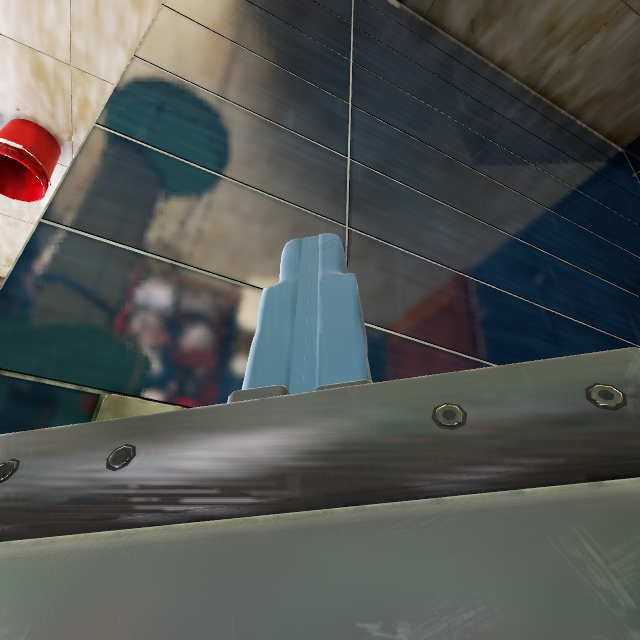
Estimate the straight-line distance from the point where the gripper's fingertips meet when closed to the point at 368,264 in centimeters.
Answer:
62.2

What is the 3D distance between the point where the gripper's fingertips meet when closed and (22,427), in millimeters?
418

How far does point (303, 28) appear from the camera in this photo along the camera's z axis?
1062mm

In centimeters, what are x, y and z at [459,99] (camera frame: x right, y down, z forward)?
(43.7, -69.1, 130.9)

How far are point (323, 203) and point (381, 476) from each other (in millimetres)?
767

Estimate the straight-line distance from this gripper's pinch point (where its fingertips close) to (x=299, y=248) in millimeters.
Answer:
15

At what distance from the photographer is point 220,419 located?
2.66 inches

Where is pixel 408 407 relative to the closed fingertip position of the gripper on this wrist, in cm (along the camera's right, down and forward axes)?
(1.4, 3.4, -8.9)

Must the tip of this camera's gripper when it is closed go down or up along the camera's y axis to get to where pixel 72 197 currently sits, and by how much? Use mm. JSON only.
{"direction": "up", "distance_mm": 142}

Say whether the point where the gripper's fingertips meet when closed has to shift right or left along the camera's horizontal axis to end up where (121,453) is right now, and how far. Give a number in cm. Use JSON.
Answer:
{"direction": "left", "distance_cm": 3.0}

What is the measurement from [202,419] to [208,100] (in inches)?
33.04

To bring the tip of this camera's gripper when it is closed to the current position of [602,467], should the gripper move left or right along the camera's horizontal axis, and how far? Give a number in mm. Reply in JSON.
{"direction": "right", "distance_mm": 34}

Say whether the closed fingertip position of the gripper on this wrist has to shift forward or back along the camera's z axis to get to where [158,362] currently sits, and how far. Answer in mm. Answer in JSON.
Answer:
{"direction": "forward", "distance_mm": 356}

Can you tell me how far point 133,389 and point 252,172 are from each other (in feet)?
1.426

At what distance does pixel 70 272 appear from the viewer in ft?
1.671

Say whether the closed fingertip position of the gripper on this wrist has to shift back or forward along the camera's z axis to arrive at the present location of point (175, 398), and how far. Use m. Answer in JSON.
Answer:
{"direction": "forward", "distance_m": 0.346}

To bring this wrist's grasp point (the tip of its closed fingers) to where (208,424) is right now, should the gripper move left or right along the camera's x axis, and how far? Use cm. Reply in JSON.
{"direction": "left", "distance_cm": 1.7}

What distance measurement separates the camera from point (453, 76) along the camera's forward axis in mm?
1375

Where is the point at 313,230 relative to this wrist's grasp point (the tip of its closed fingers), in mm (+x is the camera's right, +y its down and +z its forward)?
(-10, -136, 586)

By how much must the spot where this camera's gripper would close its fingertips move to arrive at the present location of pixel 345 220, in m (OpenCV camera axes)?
(0.049, -0.166, 0.638)
